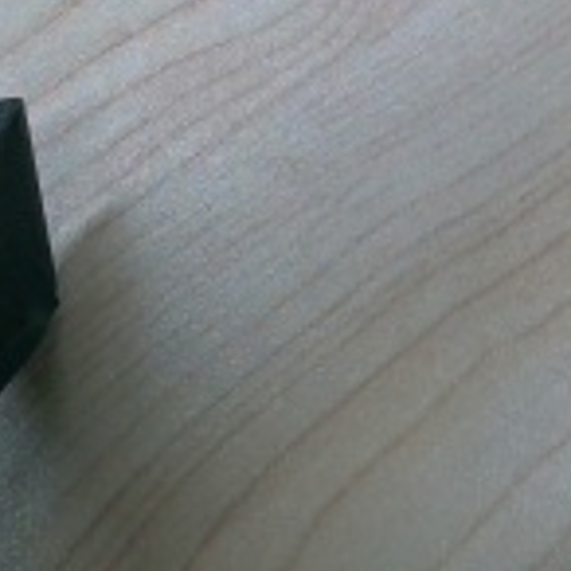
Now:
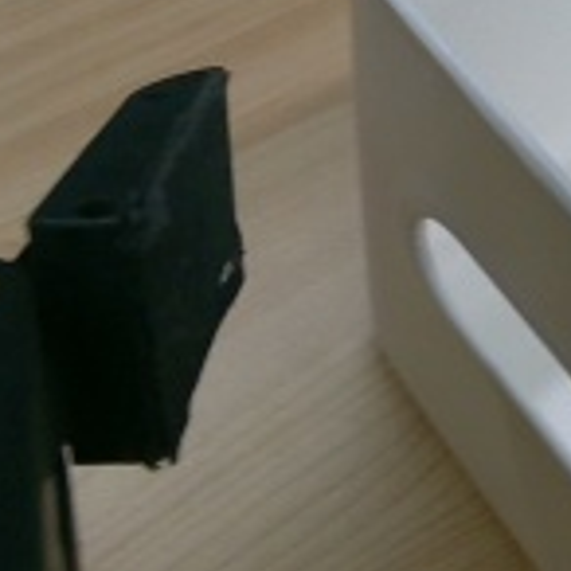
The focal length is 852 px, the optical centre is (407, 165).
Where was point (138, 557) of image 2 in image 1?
out of view
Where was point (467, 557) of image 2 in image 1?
out of view
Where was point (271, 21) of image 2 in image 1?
out of view
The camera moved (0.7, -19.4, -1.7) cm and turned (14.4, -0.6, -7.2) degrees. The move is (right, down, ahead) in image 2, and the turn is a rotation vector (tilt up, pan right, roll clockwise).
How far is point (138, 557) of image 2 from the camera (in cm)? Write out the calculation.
Match in image 1: out of view, so can't triangulate
Depth by eye: about 20.3 cm
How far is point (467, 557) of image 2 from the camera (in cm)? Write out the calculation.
Match in image 1: out of view, so can't triangulate
Depth by eye: about 20.8 cm
